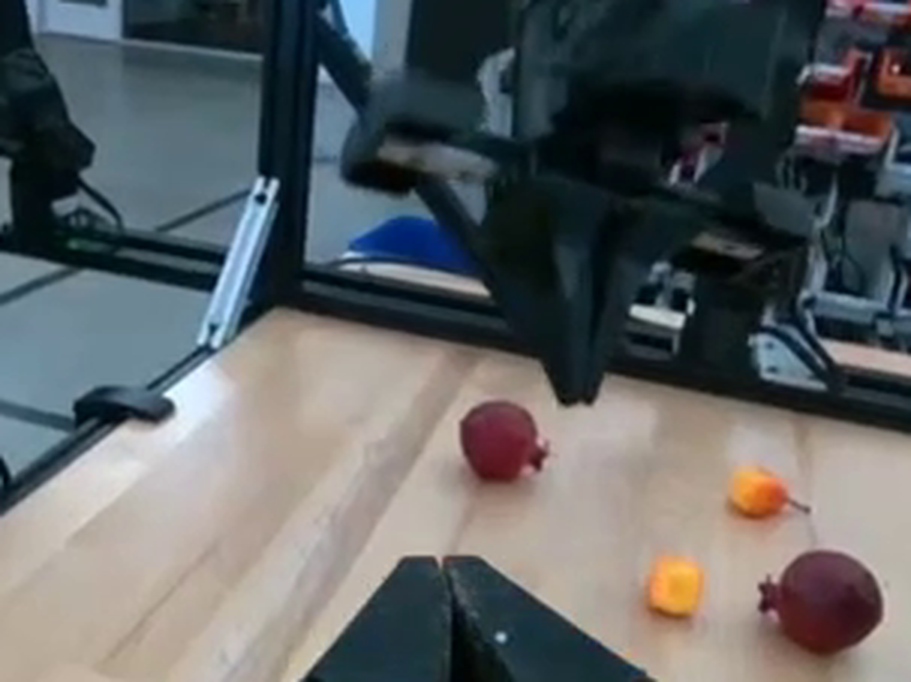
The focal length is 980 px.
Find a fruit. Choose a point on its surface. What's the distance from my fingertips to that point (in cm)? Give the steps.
Where the fingertips would meet: at (436, 599), depth: about 10.9 cm
Fruit: at (822, 599), depth: about 46.0 cm
Ahead = object depth - fingertip depth = 46.0 - 10.9 = 35.1 cm
Right of the fingertips: about 21.7 cm
Down from the fingertips: about 6.0 cm
Straight-line distance = sqrt(ahead^2 + right^2 + down^2) = sqrt(35.1^2 + 21.7^2 + 6.0^2) = 41.7 cm
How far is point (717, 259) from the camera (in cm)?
39.3
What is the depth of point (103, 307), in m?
3.112
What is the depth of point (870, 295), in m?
2.242
